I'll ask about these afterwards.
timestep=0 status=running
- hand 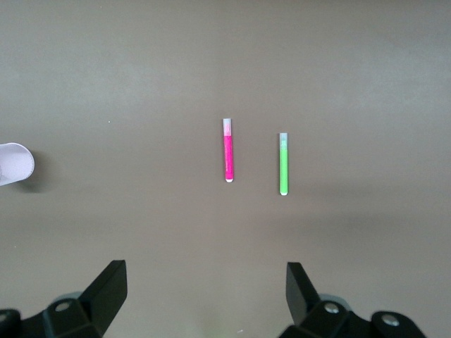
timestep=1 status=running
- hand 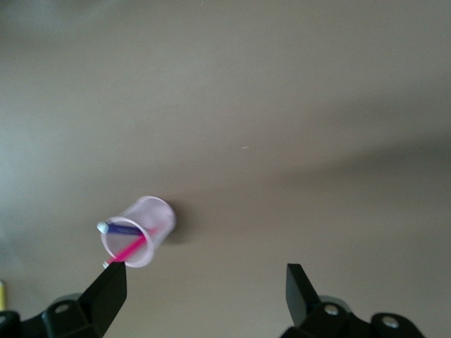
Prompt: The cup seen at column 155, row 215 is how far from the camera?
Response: 45.4 cm

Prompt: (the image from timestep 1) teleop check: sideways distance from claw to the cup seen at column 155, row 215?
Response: 10.5 cm left

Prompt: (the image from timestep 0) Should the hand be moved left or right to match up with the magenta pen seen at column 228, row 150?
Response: right

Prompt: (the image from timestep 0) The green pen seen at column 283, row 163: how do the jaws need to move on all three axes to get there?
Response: 13.3 cm right, 2.7 cm up and 41.5 cm forward

